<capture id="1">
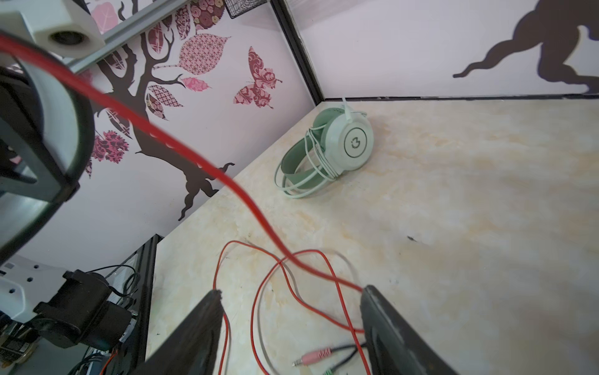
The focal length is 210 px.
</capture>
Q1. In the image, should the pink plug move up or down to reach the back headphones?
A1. up

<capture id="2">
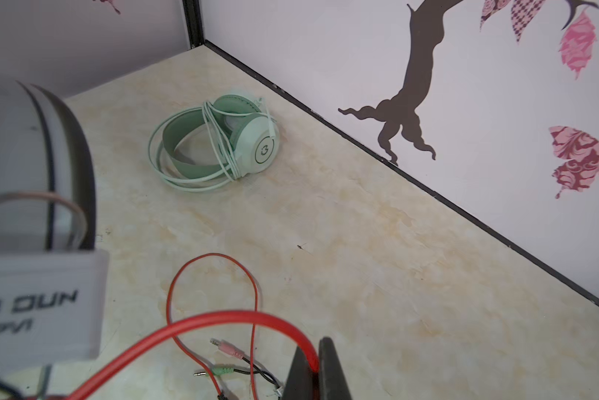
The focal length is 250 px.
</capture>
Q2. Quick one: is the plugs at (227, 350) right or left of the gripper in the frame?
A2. left

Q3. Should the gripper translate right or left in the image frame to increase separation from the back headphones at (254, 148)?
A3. right

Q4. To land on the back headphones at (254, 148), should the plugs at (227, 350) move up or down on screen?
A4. up

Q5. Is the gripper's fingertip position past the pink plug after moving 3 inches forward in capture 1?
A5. yes

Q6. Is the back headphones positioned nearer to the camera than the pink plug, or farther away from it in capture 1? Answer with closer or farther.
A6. farther

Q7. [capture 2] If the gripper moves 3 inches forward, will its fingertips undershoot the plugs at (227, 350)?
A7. yes

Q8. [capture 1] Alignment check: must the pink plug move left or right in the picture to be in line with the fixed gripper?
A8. left

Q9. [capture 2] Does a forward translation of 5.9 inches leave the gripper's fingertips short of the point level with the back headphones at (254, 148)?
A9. yes

